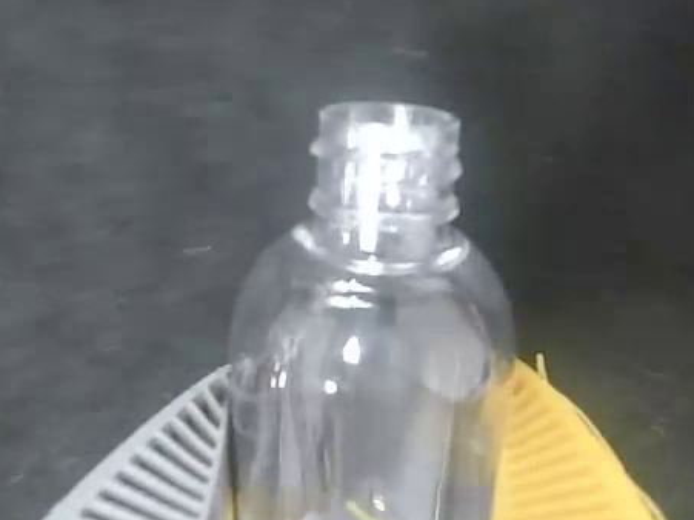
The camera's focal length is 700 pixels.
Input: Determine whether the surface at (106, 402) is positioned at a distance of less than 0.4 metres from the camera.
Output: yes
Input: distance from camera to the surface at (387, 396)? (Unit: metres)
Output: Depth: 0.095 metres.
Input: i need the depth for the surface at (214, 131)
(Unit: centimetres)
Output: Somewhere near 13.2 centimetres.
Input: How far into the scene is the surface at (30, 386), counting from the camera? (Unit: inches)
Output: Estimated at 6.2 inches.
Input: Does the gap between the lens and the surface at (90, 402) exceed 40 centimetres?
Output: no
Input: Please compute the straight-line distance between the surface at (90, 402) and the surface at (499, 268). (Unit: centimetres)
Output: Best guess: 9.6 centimetres.
